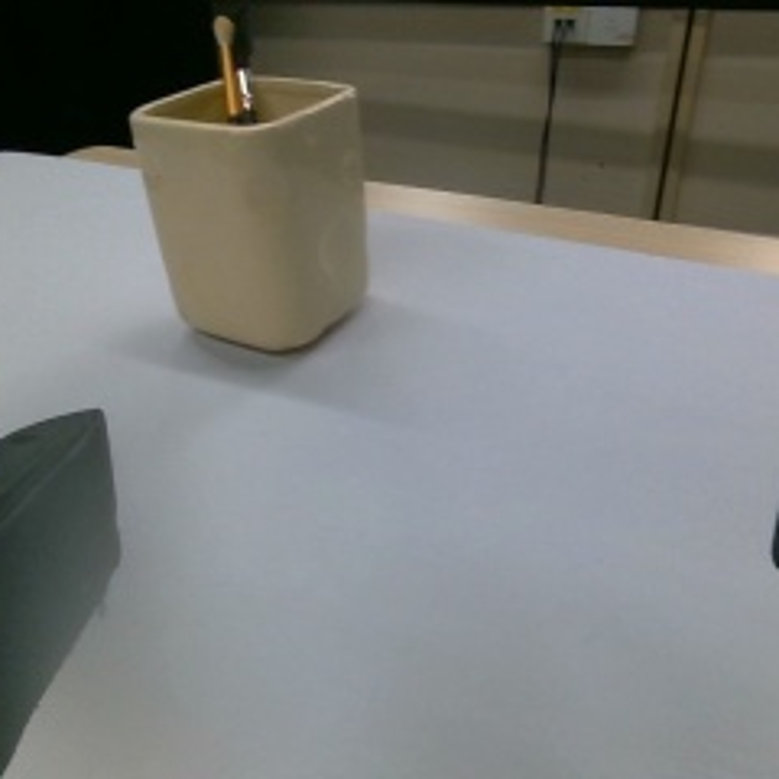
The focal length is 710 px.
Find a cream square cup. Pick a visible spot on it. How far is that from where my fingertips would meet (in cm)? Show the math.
Where the fingertips would meet: pixel (437, 429), depth: about 11.2 cm
Cream square cup: pixel (251, 186), depth: about 28.8 cm
Ahead = object depth - fingertip depth = 28.8 - 11.2 = 17.6 cm
Right of the fingertips: about -6.2 cm
Down from the fingertips: about -8.9 cm
Straight-line distance = sqrt(ahead^2 + right^2 + down^2) = sqrt(17.6^2 + (-6.2)^2 + (-8.9)^2) = 20.7 cm
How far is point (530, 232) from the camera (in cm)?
49.7
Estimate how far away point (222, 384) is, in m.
0.33
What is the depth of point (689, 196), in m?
1.44
